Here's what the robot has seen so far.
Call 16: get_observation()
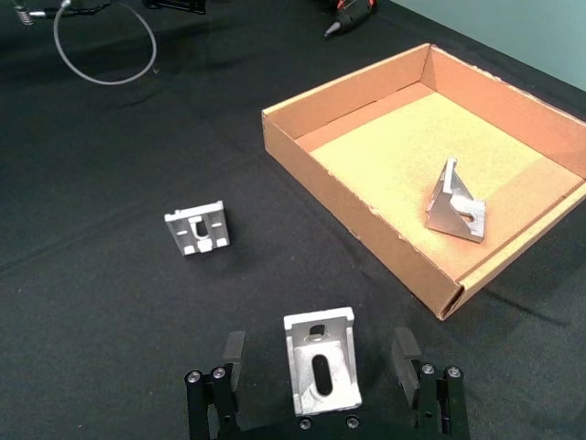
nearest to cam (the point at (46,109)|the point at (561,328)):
The point at (561,328).
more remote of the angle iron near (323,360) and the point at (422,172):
The point at (422,172).
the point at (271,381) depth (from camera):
20.1 cm.
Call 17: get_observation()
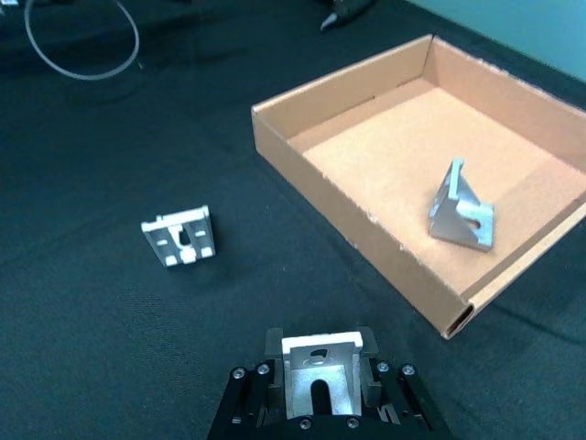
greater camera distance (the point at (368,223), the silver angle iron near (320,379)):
The point at (368,223).
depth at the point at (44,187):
27.4 cm.
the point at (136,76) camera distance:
36.8 cm.
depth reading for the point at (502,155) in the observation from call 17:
29.7 cm.
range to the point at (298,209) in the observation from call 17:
26.0 cm.
